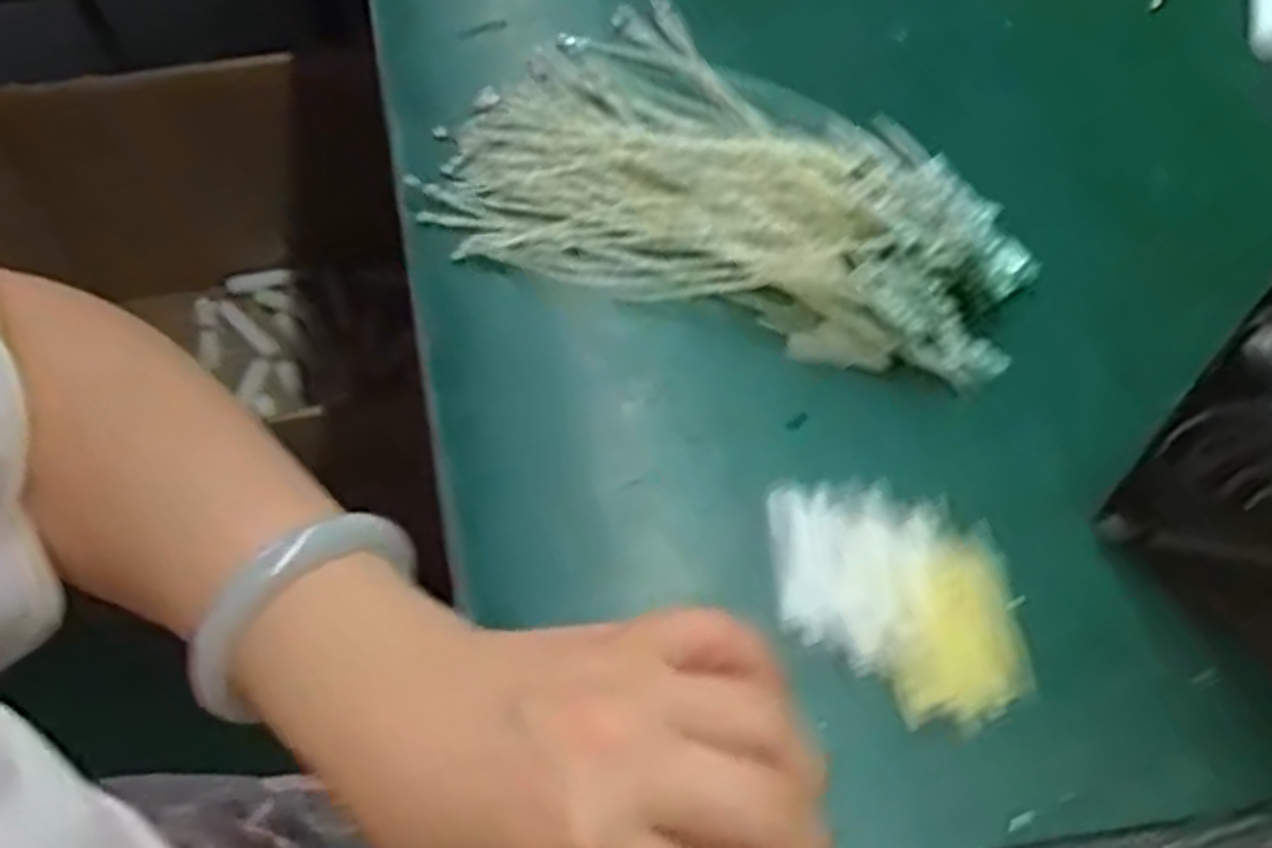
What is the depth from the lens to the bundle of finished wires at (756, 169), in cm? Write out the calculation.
Edge pixels: (469, 107), (1035, 271)
Actual span parallel to the image plane ≈ 22.9 cm
Span in the image = √((1035 - 469)² + (271 - 107)²) = 589 px
Focal length ≈ 1190 px
Distance = focal length × actual span / span in the image = 1190 × 22.9 / 589 = 46.3 cm
